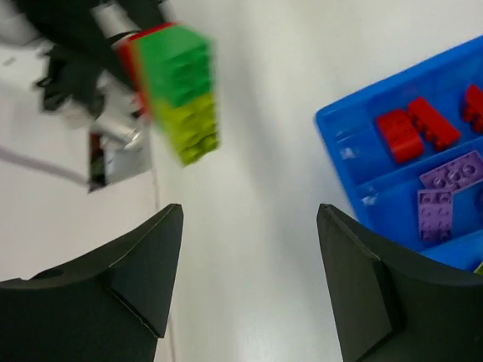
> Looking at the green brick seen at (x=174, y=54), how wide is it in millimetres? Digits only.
36
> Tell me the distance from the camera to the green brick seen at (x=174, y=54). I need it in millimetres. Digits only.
167
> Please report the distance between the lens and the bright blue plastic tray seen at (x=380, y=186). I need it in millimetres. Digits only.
365
